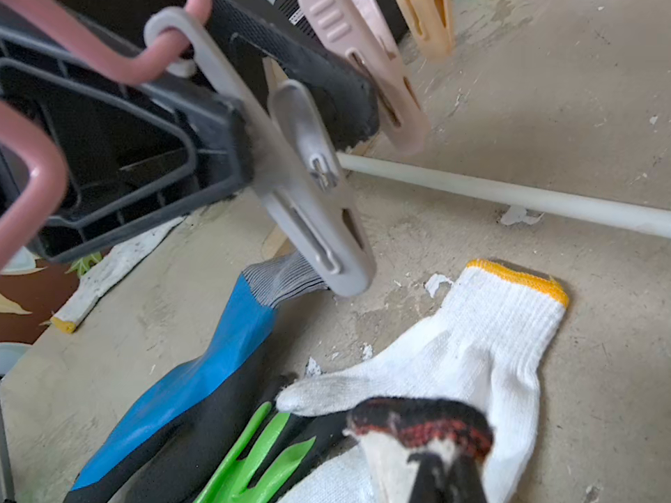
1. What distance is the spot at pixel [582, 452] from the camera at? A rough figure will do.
Around 20 centimetres
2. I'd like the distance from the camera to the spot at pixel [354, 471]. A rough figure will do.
Around 26 centimetres
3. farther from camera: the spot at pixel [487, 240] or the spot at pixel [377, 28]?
The spot at pixel [487, 240]
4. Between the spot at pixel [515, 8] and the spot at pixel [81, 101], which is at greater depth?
The spot at pixel [515, 8]
